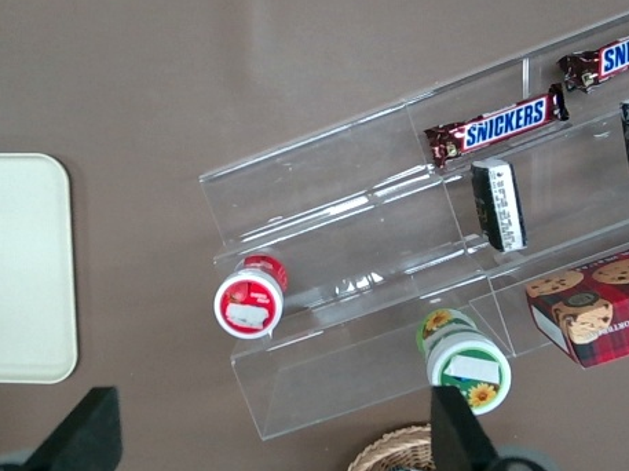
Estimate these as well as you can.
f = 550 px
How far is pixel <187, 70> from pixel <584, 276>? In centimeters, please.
About 41.9 centimeters.
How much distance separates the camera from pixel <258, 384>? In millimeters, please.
Estimated at 547 millimeters.
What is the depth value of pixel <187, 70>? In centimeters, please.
That's 56.2 centimeters.
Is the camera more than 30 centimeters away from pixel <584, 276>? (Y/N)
Y
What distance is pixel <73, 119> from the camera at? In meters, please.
About 0.577 meters.
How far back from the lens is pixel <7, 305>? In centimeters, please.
About 61.6 centimeters.
